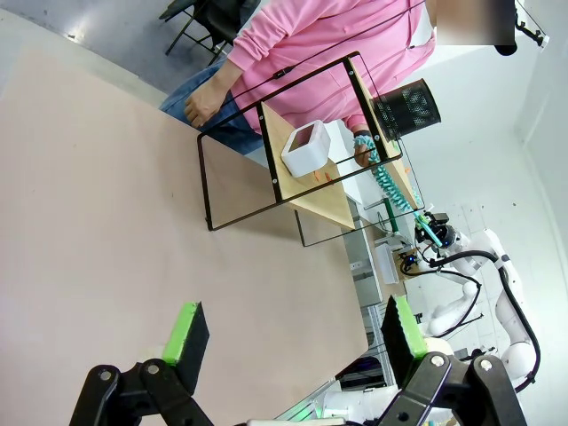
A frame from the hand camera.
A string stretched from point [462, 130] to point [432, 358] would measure 3.78 m.
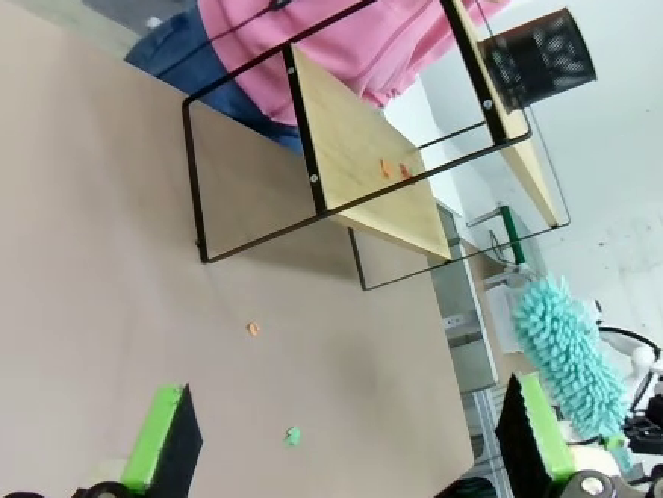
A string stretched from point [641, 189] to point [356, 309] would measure 3.21 m.
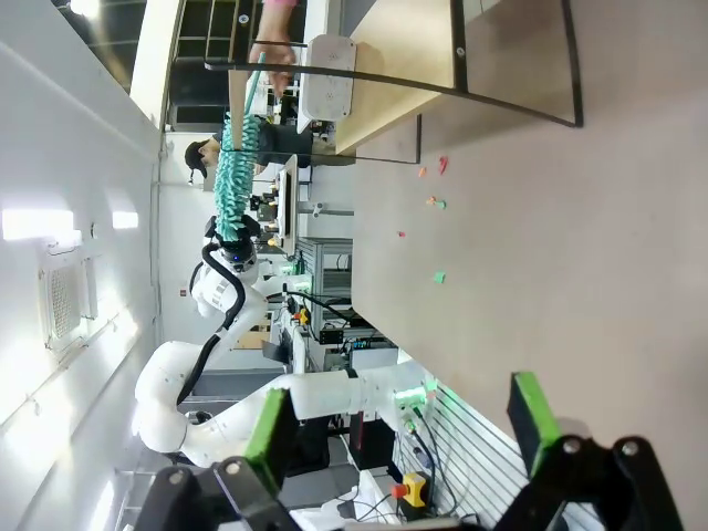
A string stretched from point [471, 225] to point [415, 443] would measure 0.67 m.
